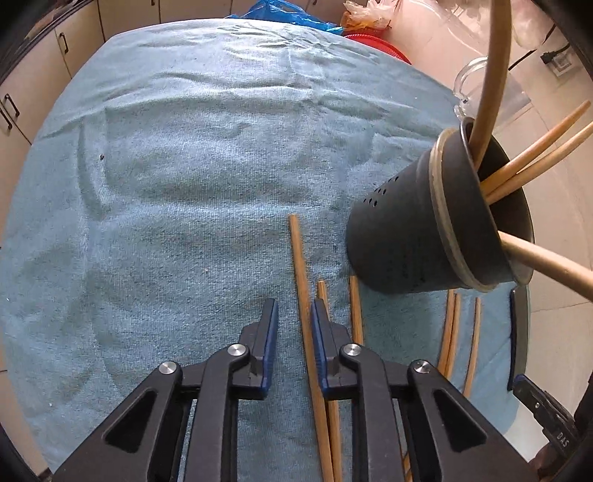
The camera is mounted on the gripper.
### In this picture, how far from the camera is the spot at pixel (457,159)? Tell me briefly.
Roughly 6.3 cm from the viewpoint.

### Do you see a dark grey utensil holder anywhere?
yep

